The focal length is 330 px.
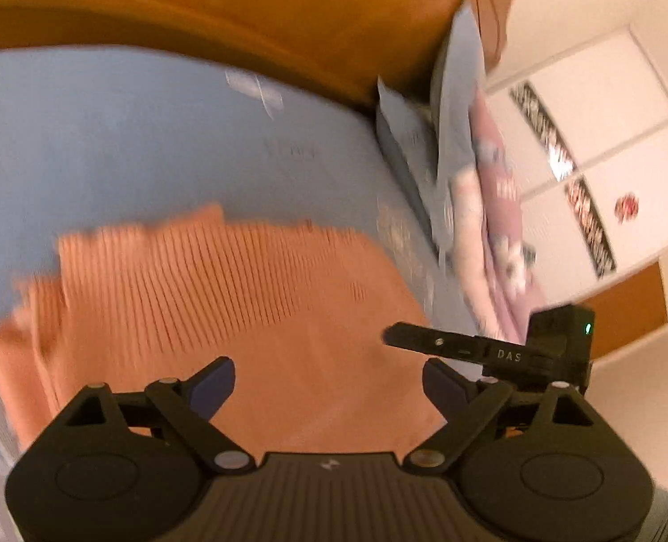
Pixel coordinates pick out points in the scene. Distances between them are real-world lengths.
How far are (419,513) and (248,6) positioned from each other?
0.459m

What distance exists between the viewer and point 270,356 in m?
0.216

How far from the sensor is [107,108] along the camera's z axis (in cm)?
18.9

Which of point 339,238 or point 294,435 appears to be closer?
point 294,435

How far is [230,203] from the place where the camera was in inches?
10.57

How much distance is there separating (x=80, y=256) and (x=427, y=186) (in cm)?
68.3

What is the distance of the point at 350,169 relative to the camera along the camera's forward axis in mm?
529

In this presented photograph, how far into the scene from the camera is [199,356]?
0.571ft

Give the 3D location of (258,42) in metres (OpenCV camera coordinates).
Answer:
(-0.097, -0.299, 0.353)

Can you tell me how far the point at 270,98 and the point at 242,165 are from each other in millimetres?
167

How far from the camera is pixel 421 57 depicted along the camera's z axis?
61.5cm

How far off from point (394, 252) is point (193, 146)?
363 mm

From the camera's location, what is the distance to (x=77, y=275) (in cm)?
13.7

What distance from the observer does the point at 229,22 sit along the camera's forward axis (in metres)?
0.301

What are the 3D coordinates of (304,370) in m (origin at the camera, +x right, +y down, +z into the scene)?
(-0.021, 0.072, 0.235)

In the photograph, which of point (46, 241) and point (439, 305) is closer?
point (46, 241)

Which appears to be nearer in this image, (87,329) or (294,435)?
(87,329)

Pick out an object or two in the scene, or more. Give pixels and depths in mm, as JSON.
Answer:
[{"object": "wooden headboard", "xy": [243, 24], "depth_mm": 317}, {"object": "light blue bed sheet", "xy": [110, 139], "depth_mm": 186}, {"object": "orange ribbed garment", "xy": [226, 304], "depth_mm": 206}]
